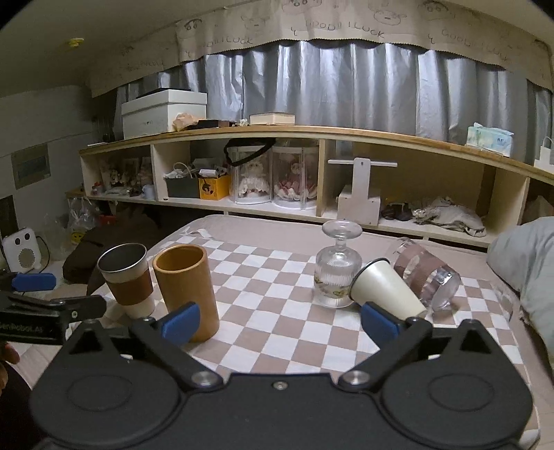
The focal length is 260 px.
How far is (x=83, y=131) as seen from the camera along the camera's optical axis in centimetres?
166.3

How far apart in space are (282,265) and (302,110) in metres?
0.76

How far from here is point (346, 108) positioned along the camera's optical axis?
951mm

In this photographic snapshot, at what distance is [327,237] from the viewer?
725 millimetres

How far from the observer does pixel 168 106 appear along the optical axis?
2.738 feet

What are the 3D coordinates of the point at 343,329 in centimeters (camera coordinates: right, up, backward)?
(8.8, -12.9, -35.3)

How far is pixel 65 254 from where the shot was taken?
1.04 meters

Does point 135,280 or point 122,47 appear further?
point 122,47

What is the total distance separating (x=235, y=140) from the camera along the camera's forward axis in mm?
910

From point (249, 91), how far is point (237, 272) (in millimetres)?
963

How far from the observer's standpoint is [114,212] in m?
1.24

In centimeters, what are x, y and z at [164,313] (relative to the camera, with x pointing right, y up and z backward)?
(-19.4, -11.9, -37.8)

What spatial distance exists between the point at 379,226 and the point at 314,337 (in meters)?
0.53

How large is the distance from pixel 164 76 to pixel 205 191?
798 mm

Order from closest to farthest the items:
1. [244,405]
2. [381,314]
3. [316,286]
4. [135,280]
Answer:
[244,405]
[381,314]
[135,280]
[316,286]

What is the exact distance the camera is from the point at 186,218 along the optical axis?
1.07m

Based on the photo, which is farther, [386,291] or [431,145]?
[431,145]

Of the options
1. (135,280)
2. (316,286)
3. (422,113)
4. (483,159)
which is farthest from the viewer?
(422,113)

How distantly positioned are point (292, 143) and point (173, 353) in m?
0.85

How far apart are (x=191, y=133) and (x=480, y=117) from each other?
1.18 meters

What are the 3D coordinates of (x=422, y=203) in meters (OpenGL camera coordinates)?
(0.500, 0.131, -0.823)

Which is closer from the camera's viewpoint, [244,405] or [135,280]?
[244,405]

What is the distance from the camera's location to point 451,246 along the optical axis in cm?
74.1
